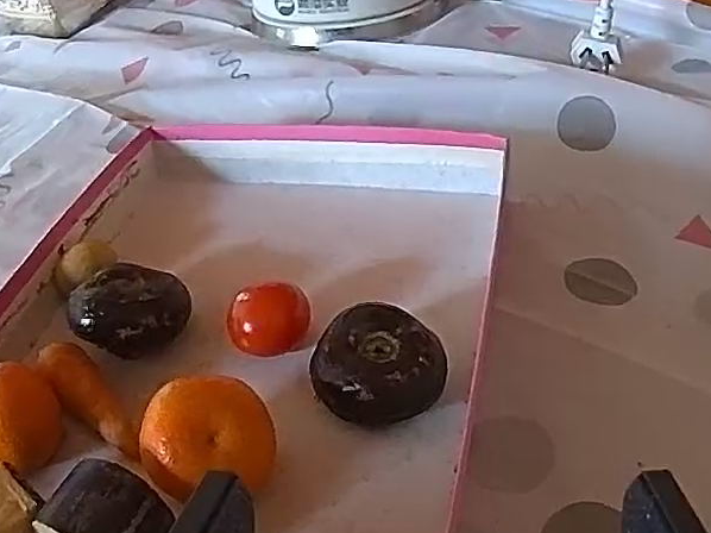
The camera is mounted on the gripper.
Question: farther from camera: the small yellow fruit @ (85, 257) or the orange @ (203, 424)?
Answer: the small yellow fruit

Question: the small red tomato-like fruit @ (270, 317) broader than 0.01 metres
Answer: yes

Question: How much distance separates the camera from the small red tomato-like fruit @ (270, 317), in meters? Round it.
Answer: 0.25 metres

